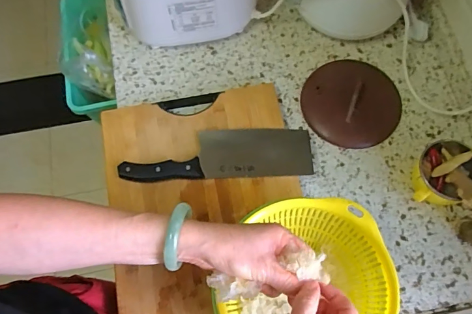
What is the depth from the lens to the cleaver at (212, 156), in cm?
60.2
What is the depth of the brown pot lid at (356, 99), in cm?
65.2
